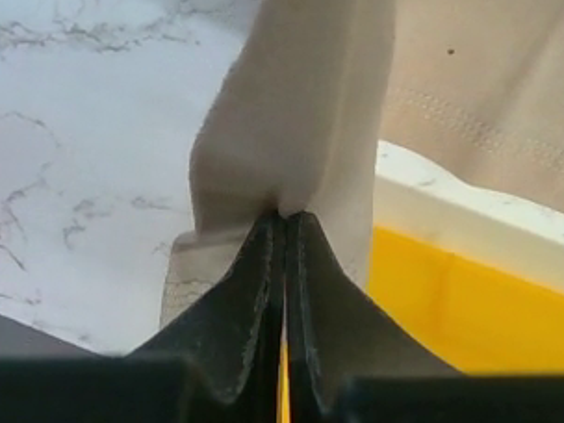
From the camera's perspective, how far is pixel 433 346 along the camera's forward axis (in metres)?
0.232

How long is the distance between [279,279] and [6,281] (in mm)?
296

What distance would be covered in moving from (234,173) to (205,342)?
0.232 feet

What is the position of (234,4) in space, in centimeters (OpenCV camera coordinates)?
(-1.5, -6.3, 21.8)

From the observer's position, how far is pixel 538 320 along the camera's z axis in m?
0.256

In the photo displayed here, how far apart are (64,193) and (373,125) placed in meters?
0.145

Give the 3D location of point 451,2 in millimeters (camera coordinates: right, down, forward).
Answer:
(47, -58, 197)

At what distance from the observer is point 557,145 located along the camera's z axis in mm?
224

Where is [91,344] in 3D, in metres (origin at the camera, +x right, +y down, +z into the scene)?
(-0.100, 0.069, 0.393)

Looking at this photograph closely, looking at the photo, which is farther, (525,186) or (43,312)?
(43,312)

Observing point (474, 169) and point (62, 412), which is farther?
point (474, 169)

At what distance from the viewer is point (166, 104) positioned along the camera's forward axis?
10.07 inches

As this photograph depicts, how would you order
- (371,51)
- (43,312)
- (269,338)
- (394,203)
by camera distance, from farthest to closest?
(43,312), (394,203), (371,51), (269,338)

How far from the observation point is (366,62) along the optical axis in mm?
210

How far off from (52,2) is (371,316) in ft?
0.612

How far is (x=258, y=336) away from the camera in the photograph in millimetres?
87

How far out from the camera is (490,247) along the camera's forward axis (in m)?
0.263

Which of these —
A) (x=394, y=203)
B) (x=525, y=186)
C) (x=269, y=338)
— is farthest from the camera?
(x=394, y=203)

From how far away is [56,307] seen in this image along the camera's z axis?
376 millimetres

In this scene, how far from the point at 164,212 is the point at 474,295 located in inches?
4.96

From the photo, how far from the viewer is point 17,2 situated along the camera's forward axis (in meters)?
0.240

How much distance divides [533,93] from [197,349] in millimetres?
162

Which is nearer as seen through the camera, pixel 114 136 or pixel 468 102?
pixel 468 102
